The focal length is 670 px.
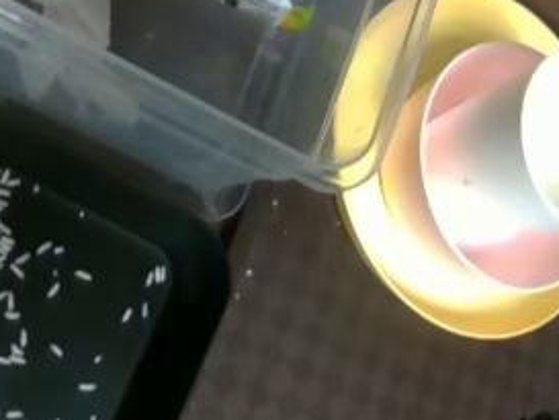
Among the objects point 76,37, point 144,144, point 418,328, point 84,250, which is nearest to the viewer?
point 76,37

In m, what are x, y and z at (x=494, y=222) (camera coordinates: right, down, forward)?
(0.095, 0.006, 0.307)

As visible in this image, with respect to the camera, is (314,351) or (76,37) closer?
(76,37)

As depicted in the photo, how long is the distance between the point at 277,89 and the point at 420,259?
0.108 m

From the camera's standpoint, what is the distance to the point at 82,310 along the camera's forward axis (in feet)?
0.876

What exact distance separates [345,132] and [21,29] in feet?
0.376

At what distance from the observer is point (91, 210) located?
273 mm

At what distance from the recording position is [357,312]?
0.331 metres

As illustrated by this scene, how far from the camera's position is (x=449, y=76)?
1.009 ft

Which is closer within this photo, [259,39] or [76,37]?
[76,37]

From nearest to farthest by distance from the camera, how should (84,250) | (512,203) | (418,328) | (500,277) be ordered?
(84,250) < (512,203) < (500,277) < (418,328)

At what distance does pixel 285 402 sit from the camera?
30.7cm

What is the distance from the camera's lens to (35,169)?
261mm

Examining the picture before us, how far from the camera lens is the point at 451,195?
1.006ft

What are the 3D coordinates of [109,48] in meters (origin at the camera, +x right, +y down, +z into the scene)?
(-0.069, -0.065, 0.263)

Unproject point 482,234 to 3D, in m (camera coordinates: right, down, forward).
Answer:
(0.092, 0.011, 0.317)

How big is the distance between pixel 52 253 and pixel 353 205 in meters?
0.141

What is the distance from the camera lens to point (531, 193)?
0.907ft

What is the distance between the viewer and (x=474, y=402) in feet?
1.187

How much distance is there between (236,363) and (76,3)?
166 mm

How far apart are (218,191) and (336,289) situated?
0.263 feet

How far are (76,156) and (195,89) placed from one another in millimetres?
63

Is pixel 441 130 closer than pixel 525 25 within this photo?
Yes
